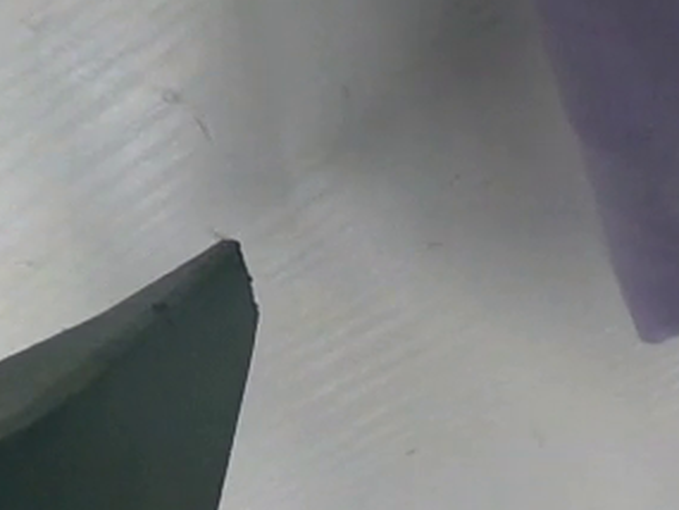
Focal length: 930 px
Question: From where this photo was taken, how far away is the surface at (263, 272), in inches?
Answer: 7.1 inches.

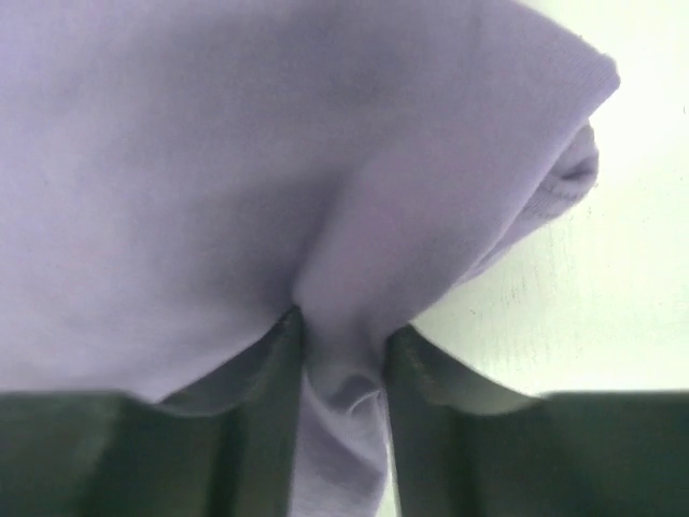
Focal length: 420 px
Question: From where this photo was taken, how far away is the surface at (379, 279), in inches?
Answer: 5.8 inches.

